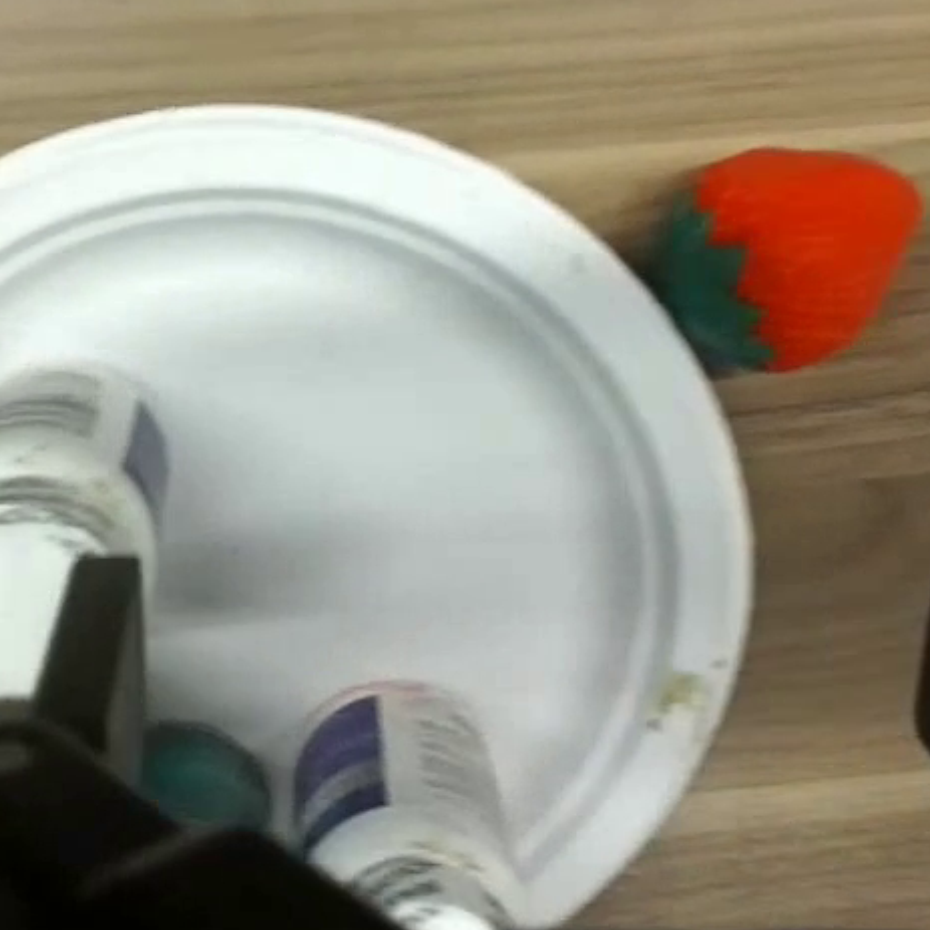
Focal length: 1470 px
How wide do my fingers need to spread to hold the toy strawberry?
0.046 metres
